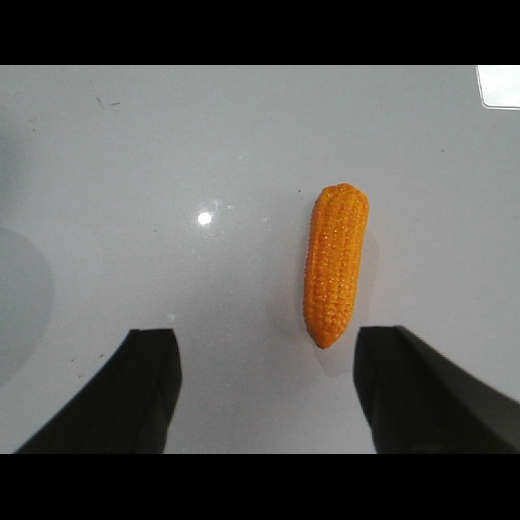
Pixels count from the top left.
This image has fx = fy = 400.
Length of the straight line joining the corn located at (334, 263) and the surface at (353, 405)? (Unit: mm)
105mm
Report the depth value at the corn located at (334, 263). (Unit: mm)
303mm
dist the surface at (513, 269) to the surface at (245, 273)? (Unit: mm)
221mm
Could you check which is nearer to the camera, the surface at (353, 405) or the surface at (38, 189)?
The surface at (353, 405)
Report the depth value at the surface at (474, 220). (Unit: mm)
354mm
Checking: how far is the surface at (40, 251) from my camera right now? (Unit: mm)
371mm
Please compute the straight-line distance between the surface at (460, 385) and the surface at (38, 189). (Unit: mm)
422mm
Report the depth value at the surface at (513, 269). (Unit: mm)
332mm
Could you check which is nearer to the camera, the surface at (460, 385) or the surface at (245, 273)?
The surface at (460, 385)
